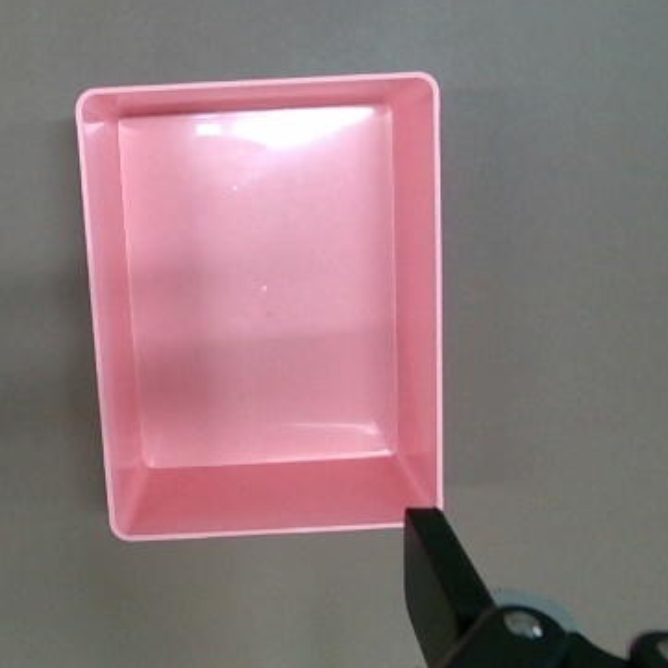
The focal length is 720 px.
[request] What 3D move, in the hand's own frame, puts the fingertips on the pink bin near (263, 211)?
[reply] Right: 33 mm / up: 51 mm / forward: 426 mm.
